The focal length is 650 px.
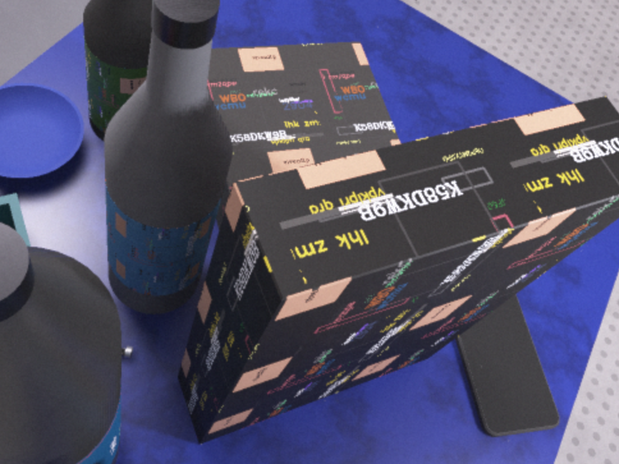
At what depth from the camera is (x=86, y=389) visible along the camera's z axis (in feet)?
0.839

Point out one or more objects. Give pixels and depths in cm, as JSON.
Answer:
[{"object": "phone", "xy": [507, 373], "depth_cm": 57.3}, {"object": "bowl", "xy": [22, 129], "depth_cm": 56.8}, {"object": "bottle", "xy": [166, 157], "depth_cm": 35.0}]

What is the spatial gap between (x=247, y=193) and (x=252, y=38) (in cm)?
47.4

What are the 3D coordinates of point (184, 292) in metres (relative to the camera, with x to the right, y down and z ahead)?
(-0.098, 0.047, 0.510)

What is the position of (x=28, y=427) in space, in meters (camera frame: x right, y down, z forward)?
(-0.105, 0.073, 0.244)

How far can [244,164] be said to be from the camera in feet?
1.752

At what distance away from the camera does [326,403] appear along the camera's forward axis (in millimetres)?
529

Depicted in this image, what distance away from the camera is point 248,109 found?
56.1cm

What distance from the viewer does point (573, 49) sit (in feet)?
7.079

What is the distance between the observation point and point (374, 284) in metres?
0.274

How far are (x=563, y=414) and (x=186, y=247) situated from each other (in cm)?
36.1

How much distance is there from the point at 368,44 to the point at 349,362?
0.426m

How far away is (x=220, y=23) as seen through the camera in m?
0.690

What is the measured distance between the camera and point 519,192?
11.59 inches

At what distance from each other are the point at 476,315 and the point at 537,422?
160 mm
